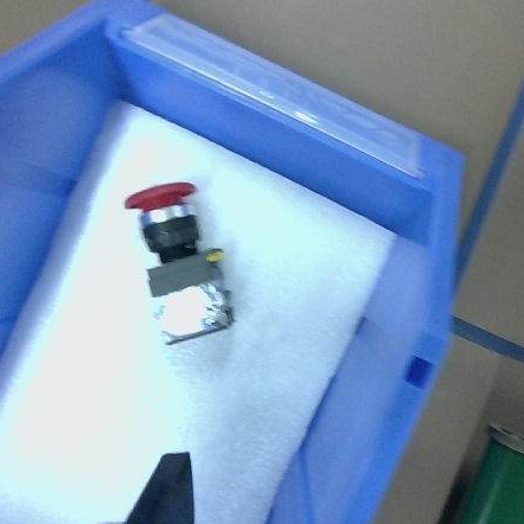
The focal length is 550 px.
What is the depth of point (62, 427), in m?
0.30
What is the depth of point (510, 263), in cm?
34.6
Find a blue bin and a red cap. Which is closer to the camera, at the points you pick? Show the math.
Blue bin: at (16, 128), depth ≈ 22.8 cm
Red cap: at (160, 196), depth ≈ 27.0 cm
Comparison: 22.8 < 27.0
Answer: blue bin
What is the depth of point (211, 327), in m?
0.28
